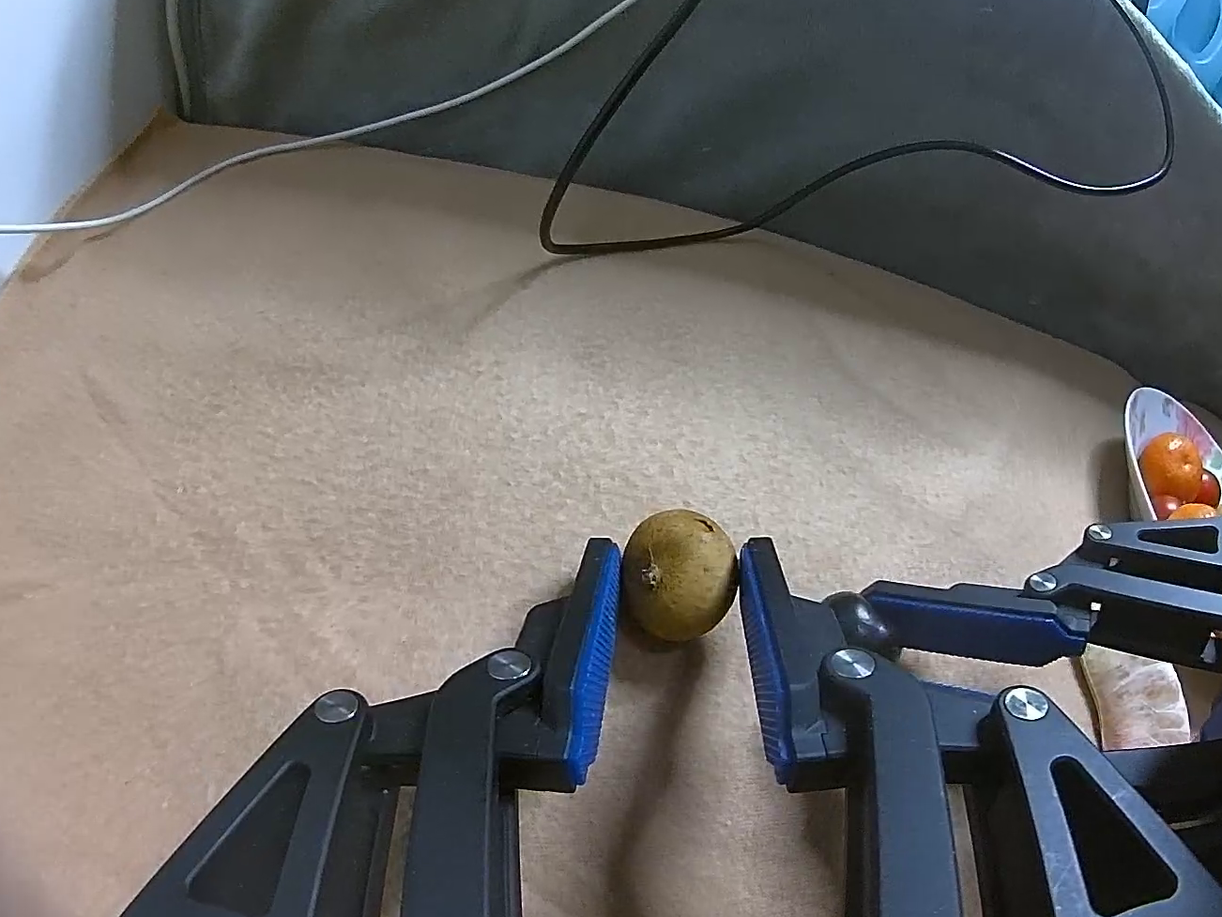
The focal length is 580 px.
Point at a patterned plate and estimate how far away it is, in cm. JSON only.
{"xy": [1144, 430], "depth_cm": 24.0}
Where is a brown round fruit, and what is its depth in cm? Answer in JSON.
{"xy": [680, 577], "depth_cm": 11.2}
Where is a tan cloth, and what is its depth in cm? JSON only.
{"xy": [317, 440], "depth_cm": 12.1}
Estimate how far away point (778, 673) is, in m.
0.08
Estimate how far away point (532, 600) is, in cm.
11.8
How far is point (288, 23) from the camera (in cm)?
15.1
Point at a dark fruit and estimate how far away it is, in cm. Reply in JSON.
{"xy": [857, 617], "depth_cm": 12.4}
